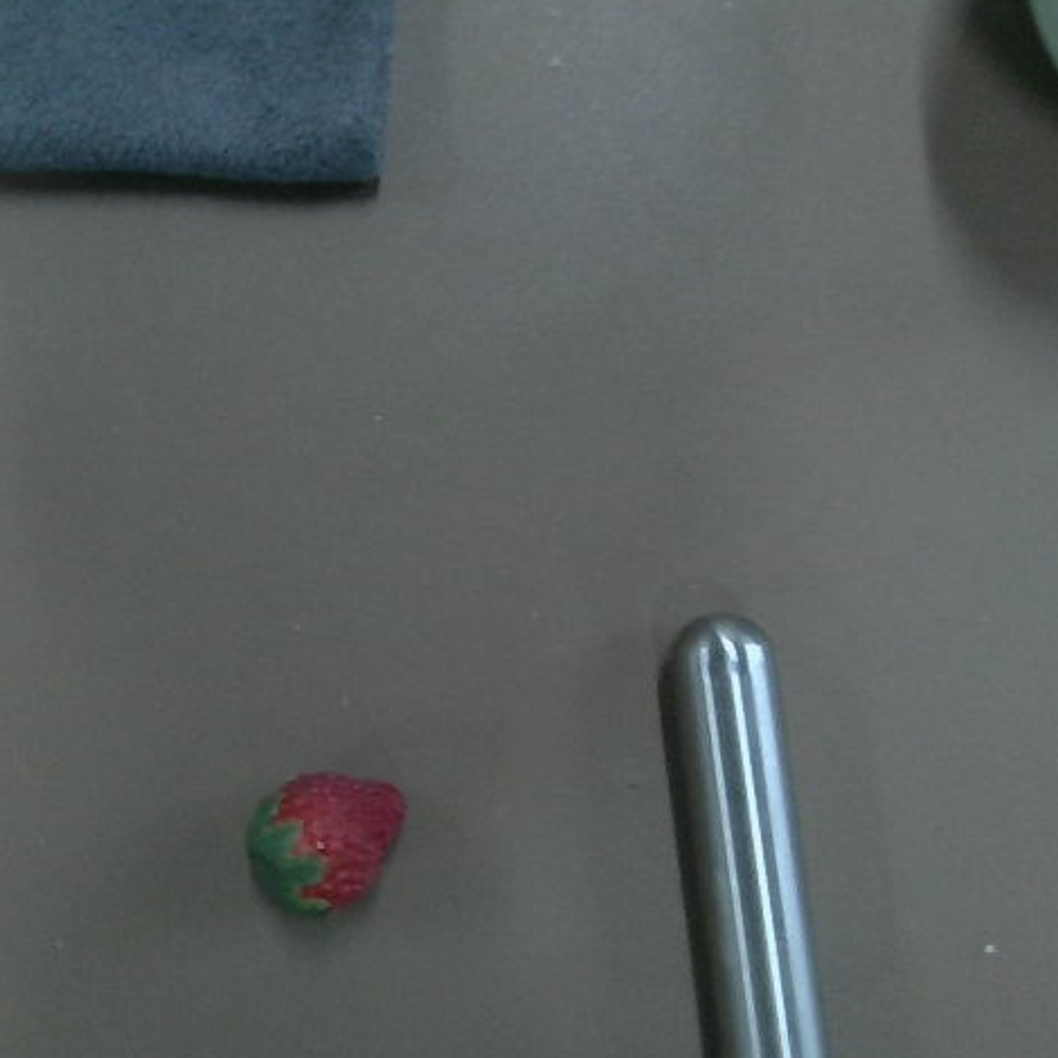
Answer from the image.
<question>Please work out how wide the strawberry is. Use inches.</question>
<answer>1.2</answer>
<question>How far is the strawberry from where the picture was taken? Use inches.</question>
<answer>9.1</answer>
